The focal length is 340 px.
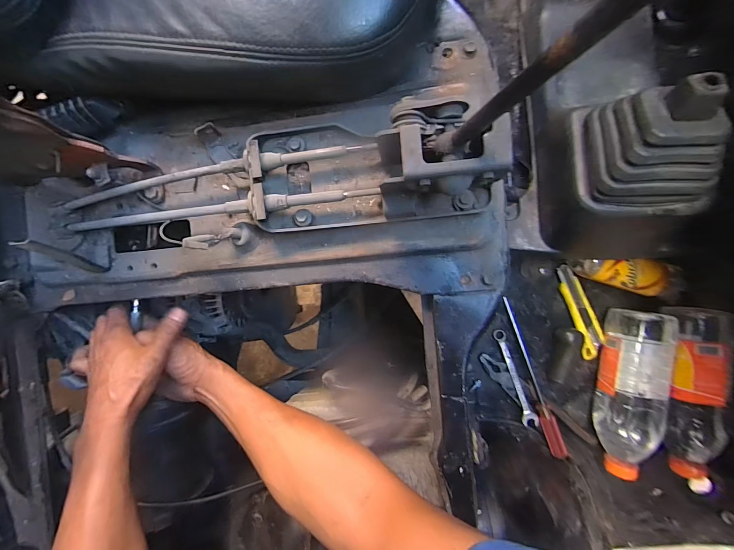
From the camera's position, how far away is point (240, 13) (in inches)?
10.70

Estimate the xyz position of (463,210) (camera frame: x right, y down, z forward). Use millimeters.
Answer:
(94, -62, 325)

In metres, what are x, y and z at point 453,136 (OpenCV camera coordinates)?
(0.064, -0.102, 0.249)

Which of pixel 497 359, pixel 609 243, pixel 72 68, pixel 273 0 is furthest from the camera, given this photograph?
pixel 497 359

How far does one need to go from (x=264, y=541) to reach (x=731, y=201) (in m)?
0.73

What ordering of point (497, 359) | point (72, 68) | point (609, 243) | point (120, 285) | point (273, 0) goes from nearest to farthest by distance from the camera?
point (273, 0) < point (72, 68) < point (120, 285) < point (609, 243) < point (497, 359)

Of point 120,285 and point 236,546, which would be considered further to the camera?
point 236,546

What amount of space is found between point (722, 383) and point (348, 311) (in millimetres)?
576

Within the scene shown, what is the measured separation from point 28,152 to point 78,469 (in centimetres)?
29.3

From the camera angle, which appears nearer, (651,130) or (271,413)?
(651,130)

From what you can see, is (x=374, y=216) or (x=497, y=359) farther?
(x=497, y=359)

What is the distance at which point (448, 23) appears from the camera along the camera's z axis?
339 mm

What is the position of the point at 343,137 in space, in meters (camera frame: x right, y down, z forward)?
(-0.024, -0.140, 0.343)

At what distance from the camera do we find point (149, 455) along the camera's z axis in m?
0.48

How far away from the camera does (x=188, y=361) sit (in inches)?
15.77

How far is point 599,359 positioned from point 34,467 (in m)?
0.79

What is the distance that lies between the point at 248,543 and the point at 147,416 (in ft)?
0.75

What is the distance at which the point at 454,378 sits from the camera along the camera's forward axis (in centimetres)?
35.1

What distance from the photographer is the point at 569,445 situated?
1.808ft

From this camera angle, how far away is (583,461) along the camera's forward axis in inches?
21.63

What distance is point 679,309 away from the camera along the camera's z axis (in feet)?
1.70

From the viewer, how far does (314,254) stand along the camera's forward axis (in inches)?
14.12

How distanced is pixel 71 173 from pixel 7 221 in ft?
0.56
